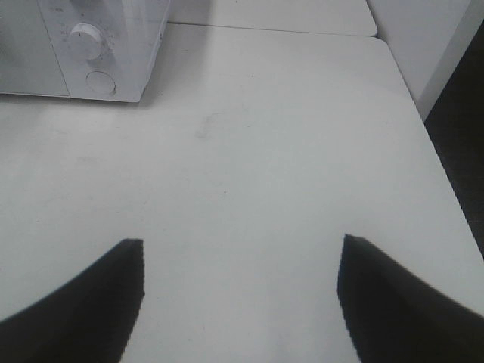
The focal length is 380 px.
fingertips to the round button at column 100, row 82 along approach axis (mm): 401
